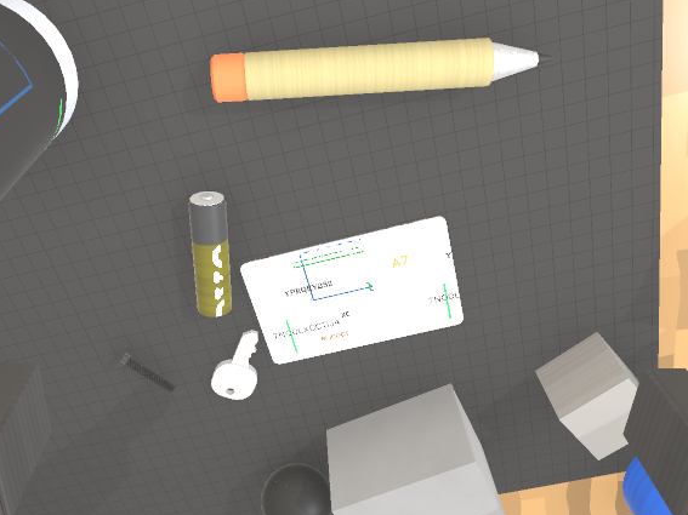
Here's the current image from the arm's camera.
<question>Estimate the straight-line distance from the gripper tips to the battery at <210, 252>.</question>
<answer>Approximately 14.6 centimeters</answer>
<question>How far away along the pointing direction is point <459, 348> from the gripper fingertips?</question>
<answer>Approximately 15.1 centimeters</answer>
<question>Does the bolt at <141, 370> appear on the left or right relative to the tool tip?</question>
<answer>Left</answer>
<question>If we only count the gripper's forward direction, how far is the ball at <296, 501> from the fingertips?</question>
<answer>Approximately 12.4 centimeters</answer>
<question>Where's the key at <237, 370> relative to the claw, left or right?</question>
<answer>Left</answer>
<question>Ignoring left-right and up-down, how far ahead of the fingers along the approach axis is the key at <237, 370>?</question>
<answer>Approximately 14.8 centimeters</answer>
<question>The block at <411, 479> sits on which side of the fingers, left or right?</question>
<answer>Right</answer>
